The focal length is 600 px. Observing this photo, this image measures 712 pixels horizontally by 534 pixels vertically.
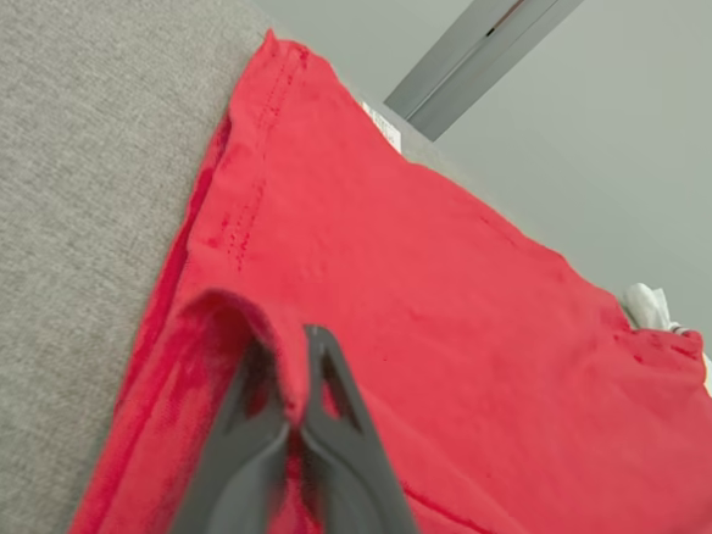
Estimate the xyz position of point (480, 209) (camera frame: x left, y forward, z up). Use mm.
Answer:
(-54, 274, 25)

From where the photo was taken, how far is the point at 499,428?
0.182 meters

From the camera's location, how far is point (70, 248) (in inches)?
4.93

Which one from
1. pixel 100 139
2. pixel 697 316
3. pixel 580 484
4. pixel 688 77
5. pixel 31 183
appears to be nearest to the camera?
pixel 31 183

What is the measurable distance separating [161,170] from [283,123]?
0.195 feet

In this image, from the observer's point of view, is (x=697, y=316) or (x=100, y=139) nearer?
(x=100, y=139)

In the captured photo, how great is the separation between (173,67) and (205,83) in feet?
0.038

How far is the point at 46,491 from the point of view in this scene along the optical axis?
0.093 meters

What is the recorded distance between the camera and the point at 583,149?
669 mm

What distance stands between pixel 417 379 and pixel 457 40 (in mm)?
511

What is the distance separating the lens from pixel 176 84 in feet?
0.625

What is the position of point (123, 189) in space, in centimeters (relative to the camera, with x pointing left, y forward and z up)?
(5.9, 14.6, 2.0)

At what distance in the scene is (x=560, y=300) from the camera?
26.5cm

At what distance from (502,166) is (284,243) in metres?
0.557

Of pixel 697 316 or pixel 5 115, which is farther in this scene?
pixel 697 316

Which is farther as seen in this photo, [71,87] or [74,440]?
[71,87]

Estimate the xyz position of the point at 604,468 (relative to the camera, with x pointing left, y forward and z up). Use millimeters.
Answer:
(-83, 207, -68)

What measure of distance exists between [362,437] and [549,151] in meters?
0.643

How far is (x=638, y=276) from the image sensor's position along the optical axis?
0.764m

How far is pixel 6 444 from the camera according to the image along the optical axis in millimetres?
93

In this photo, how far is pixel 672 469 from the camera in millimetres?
240

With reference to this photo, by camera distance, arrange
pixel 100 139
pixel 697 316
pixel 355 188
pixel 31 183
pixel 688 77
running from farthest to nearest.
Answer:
pixel 697 316 → pixel 688 77 → pixel 355 188 → pixel 100 139 → pixel 31 183

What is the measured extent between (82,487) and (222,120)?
0.422ft
